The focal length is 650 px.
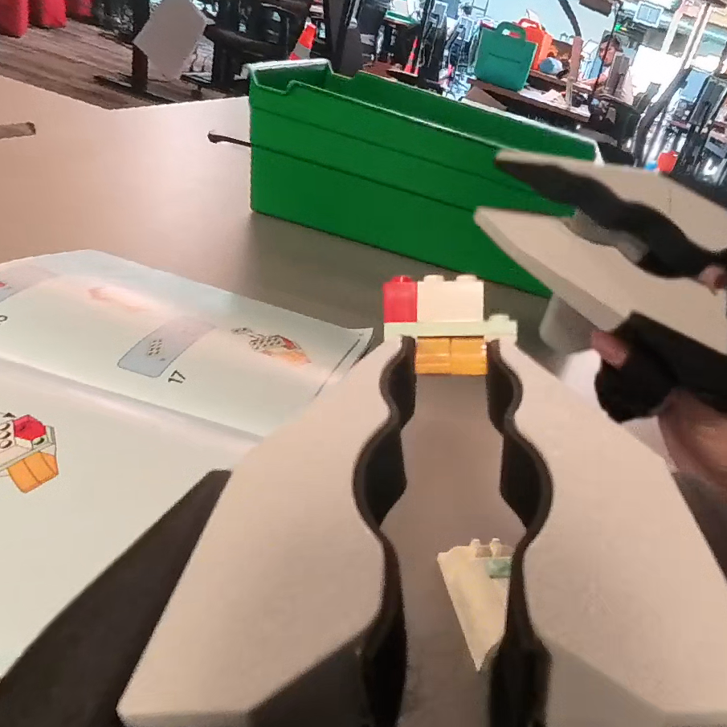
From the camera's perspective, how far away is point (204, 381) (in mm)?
295

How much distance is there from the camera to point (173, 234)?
0.465 meters

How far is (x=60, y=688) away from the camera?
69 mm

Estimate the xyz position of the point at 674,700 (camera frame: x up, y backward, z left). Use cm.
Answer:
(-3.4, -5.8, -3.1)

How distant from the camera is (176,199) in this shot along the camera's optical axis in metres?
0.525

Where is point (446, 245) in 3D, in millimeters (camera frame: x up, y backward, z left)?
(91, -512, -71)

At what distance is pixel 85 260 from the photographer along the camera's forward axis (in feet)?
1.262

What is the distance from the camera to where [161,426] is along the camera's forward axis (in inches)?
9.88

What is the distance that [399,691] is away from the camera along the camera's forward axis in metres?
0.180

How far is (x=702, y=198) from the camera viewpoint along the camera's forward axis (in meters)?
0.245

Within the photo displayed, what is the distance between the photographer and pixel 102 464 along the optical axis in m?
0.227
